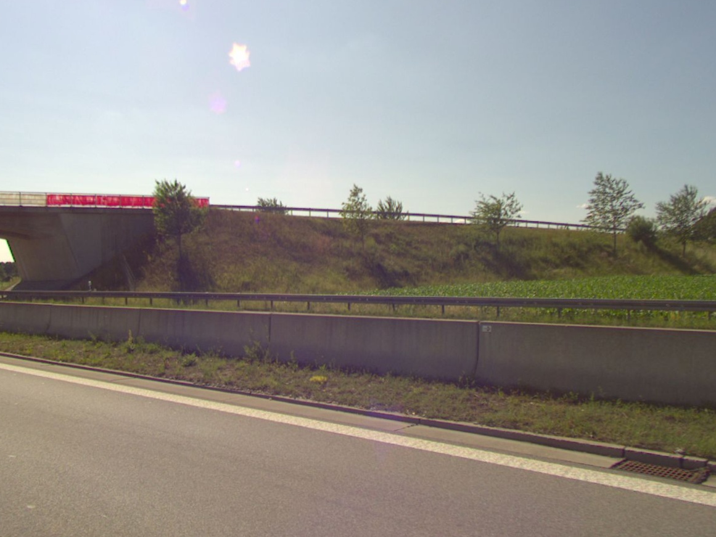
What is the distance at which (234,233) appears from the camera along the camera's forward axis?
50.8m

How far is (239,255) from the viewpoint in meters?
48.1

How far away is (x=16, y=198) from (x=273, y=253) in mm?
21051

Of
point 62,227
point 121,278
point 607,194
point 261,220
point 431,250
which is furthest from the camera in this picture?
point 607,194

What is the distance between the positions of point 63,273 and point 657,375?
51.2m

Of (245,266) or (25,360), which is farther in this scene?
(245,266)

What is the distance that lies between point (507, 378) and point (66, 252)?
48593 millimetres

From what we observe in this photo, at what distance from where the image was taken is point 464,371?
7.97 m

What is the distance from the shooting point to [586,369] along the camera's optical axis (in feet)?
23.9

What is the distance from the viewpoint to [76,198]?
48.1 meters

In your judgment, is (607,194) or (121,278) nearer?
(121,278)

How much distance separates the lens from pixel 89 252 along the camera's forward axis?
1915 inches

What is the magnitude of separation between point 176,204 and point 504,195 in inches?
1375

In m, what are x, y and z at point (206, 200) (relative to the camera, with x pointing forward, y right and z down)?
(53.47, -13.50, -5.89)

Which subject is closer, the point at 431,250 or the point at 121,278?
the point at 121,278

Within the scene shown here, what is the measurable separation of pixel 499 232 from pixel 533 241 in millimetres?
7209

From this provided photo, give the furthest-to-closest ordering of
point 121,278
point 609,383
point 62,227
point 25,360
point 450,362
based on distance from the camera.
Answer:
point 62,227
point 121,278
point 25,360
point 450,362
point 609,383

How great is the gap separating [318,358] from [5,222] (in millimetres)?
47454

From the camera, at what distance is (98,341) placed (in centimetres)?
1218

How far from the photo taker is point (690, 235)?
8501 centimetres

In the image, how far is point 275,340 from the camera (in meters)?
9.81

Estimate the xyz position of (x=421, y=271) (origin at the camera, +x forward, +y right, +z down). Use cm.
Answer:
(5711, 557, 26)

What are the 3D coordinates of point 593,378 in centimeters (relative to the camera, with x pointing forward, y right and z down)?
(718, 255, 118)
